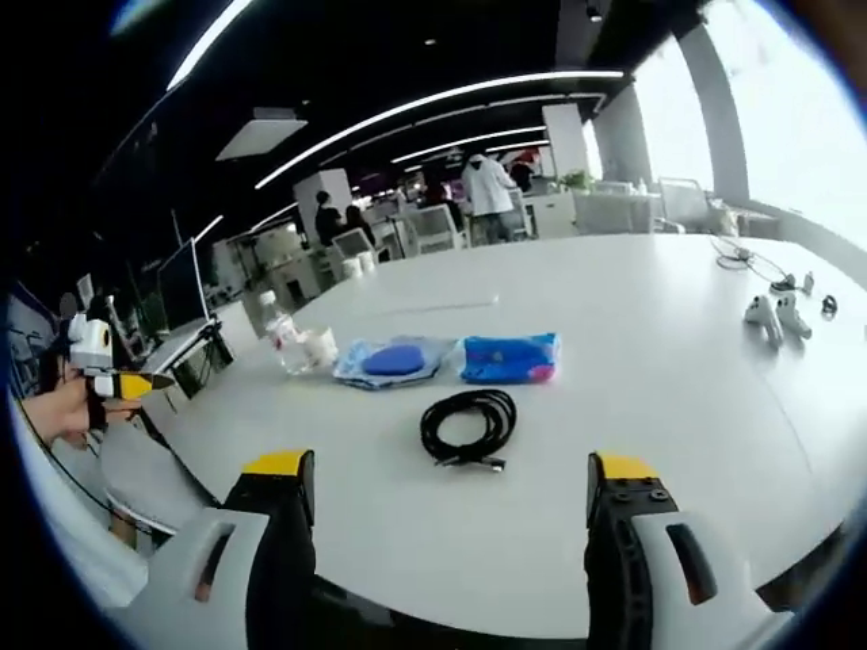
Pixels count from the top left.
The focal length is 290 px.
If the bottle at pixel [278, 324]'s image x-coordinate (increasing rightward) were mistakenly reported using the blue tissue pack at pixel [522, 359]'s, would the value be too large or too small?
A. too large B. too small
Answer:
A.
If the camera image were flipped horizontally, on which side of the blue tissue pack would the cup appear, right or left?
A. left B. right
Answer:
B.
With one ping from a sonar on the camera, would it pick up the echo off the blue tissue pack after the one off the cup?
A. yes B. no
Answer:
B.
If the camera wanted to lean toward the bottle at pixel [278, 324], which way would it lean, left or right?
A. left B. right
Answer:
A.
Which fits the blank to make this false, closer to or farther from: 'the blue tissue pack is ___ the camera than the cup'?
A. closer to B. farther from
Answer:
B.
